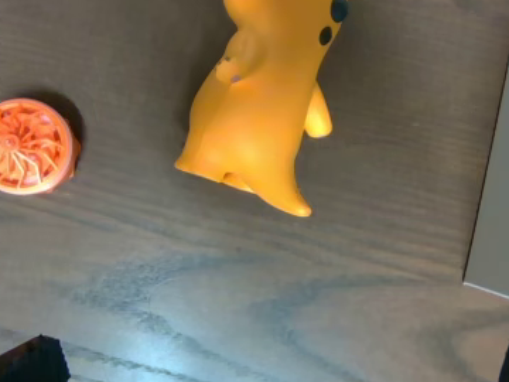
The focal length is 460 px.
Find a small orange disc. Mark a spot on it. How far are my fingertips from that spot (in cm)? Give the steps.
Where the fingertips would meet: at (273, 362), depth ≈ 9.5 cm
Small orange disc: at (23, 140), depth ≈ 24.4 cm
Ahead = object depth - fingertip depth = 24.4 - 9.5 = 14.9 cm
Right of the fingertips ≈ -13.5 cm
Down from the fingertips ≈ -6.5 cm
Total distance = √(ahead² + right² + down²) = √(14.9² + (-13.5)² + (-6.5)²) = 21.1 cm
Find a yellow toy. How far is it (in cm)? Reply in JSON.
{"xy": [259, 105], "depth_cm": 21.9}
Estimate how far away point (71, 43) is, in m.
0.27
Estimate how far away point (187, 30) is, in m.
0.28
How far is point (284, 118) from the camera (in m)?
0.22
